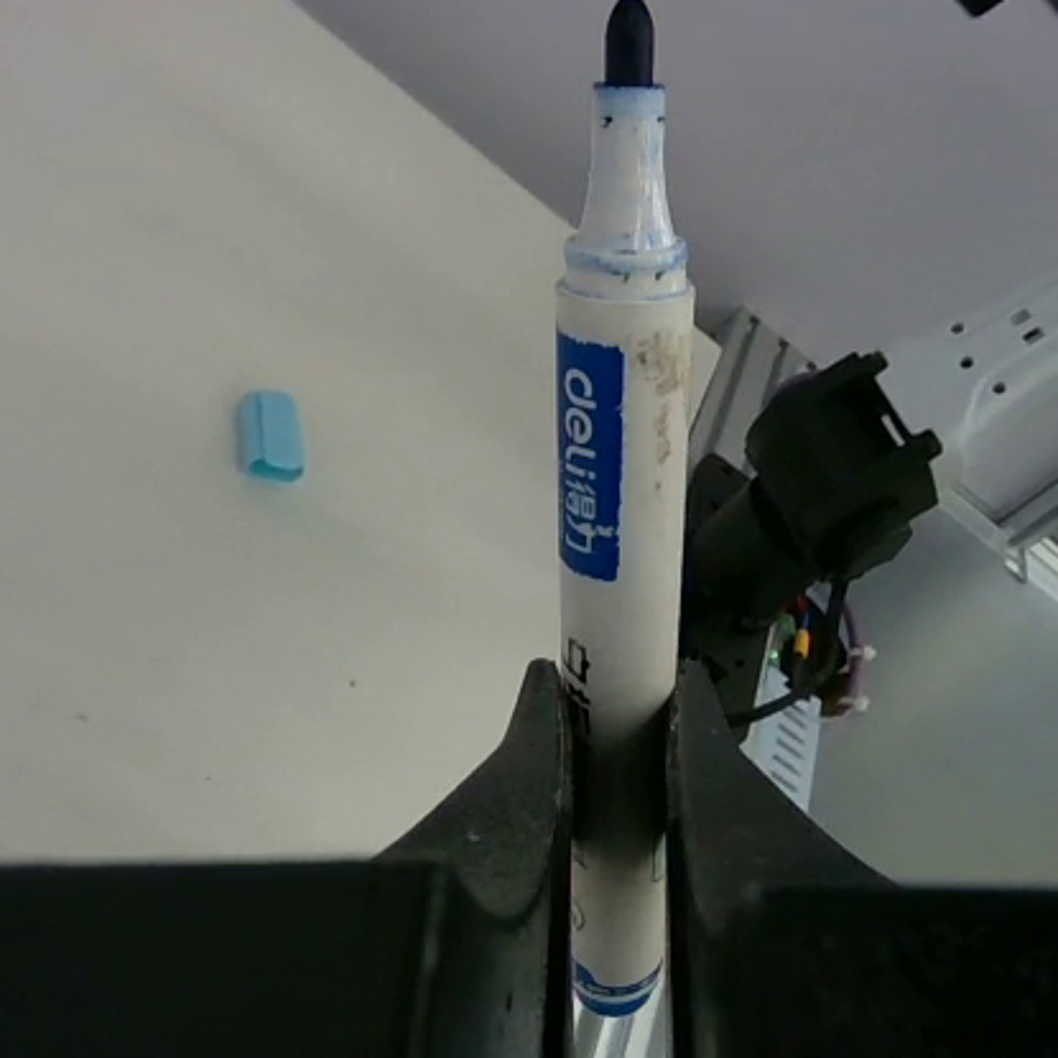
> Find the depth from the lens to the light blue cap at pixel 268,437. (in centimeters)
41.8 cm
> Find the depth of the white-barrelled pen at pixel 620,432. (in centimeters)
10.5 cm
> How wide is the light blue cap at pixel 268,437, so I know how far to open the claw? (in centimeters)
2.6 cm
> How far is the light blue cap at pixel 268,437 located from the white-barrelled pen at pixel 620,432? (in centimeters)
34.9 cm
